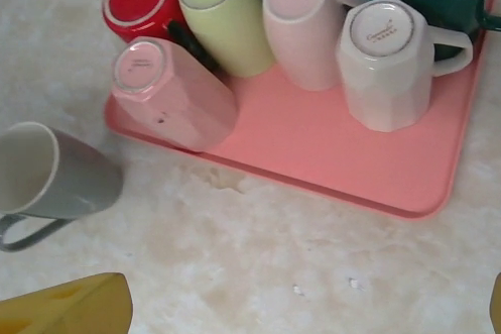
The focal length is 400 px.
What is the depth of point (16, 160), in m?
0.370
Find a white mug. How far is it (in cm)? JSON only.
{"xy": [385, 49], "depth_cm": 28.1}
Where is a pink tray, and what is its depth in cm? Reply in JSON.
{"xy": [295, 137], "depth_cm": 39.6}
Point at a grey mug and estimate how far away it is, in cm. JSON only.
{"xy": [63, 186], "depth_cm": 34.0}
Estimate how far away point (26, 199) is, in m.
0.367
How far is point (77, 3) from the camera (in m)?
0.525
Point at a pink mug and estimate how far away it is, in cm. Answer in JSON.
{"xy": [304, 12], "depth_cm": 31.4}
